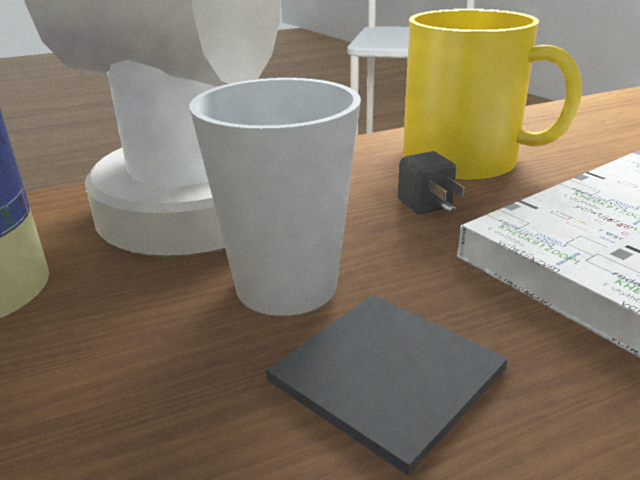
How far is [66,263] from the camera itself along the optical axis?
335mm

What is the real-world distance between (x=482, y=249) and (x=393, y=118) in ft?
8.392

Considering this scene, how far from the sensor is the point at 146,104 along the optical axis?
0.317m

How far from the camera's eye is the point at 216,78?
0.298 m

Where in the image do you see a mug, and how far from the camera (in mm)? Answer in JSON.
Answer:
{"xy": [478, 88], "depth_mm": 391}

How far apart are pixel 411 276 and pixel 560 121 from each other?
0.177 metres

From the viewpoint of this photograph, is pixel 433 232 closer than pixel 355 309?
No

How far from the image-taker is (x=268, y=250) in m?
0.265

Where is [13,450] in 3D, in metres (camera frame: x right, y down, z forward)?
(-0.115, 0.079, 0.220)

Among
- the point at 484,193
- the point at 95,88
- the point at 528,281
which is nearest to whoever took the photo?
the point at 528,281

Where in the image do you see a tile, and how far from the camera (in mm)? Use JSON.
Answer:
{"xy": [388, 379], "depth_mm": 240}

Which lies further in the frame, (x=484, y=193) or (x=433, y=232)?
(x=484, y=193)

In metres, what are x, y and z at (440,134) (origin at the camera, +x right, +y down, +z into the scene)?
(0.085, -0.074, 0.414)

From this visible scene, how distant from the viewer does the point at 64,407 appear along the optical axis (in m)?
0.238

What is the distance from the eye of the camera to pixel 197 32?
10.78 inches

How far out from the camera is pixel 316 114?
0.963 feet

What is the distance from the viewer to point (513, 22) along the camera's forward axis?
43.1 centimetres

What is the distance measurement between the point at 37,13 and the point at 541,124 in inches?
16.07

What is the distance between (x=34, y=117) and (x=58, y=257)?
2.952 m
